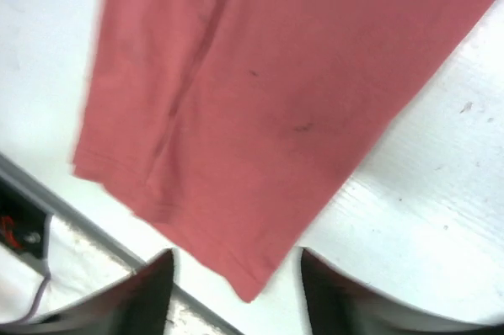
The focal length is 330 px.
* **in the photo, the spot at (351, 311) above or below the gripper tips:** Below.
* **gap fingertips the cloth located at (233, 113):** 13 centimeters.
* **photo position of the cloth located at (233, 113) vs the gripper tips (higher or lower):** Higher.
